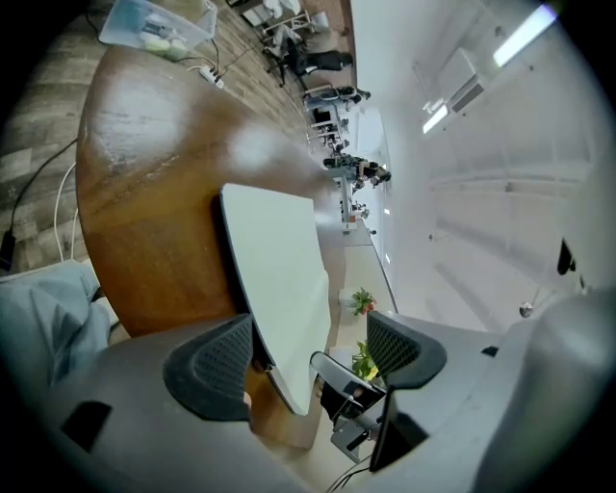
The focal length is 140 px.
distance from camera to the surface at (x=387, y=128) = 345.4 centimeters
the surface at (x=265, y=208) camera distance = 12.2 centimeters
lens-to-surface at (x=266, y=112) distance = 132.0 centimeters
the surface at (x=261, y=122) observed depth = 12.1 centimeters
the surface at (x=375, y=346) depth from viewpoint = 6.9 centimeters
